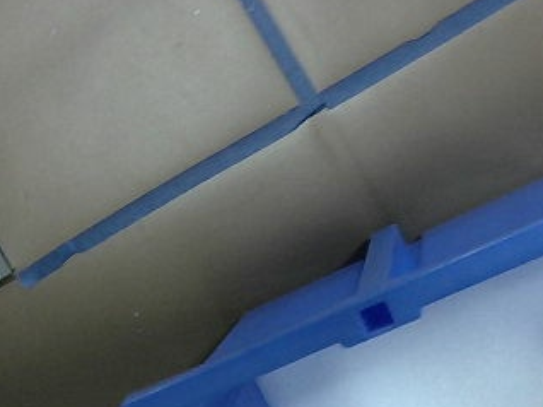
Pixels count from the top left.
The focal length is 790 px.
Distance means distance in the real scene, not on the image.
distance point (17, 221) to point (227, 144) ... 125 mm
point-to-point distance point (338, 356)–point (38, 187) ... 184 mm
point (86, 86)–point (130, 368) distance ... 153 mm
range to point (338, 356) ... 389 mm
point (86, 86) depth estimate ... 416 mm
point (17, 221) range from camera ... 434 mm
